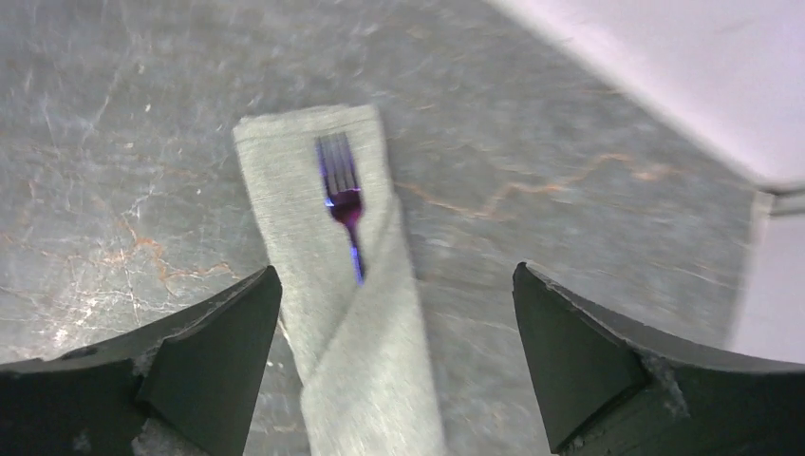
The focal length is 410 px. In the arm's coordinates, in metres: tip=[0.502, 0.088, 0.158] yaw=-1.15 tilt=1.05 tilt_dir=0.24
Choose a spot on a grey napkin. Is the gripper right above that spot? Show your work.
Grey napkin: pixel (353, 325)
Going straight down, the gripper lands at: (336, 280)
Offset right in the picture ≈ 0.013 m
Offset up in the picture ≈ -0.031 m
Picture right, in the arm's axes = (cos(yaw), sin(yaw)) = (cos(-1.15), sin(-1.15)) = (0.408, -0.913)
Picture up, in the arm's axes = (-sin(yaw), cos(yaw)) = (0.913, 0.408)
Move = offset right × picture right + offset up × picture up = 0.013 × (0.408, -0.913) + (-0.031) × (0.913, 0.408) = (-0.023, -0.025) m
New position = tip + move = (0.502, 0.088) + (-0.023, -0.025) = (0.479, 0.063) m
Length of the move = √((-0.023)² + (-0.025)²) = 0.034 m
Lined up (within 0.02 m)? 0.034 ≥ 0.02, so no
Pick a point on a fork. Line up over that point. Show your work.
Fork: pixel (339, 176)
Going straight down, the gripper lands at: (336, 280)
Offset right in the picture ≈ 0.000 m
Offset up in the picture ≈ 0.073 m
Picture right, in the arm's axes = (cos(yaw), sin(yaw)) = (cos(-1.15), sin(-1.15)) = (0.408, -0.913)
Picture up, in the arm's axes = (-sin(yaw), cos(yaw)) = (0.913, 0.408)
Move = offset right × picture right + offset up × picture up = 0.000 × (0.408, -0.913) + 0.073 × (0.913, 0.408) = (0.067, 0.030) m
New position = tip + move = (0.502, 0.088) + (0.067, 0.030) = (0.569, 0.118) m
Length of the move = √(0.067² + 0.030²) = 0.073 m
Lined up before moving (within 0.02 m)? 0.073 ≥ 0.02, so no
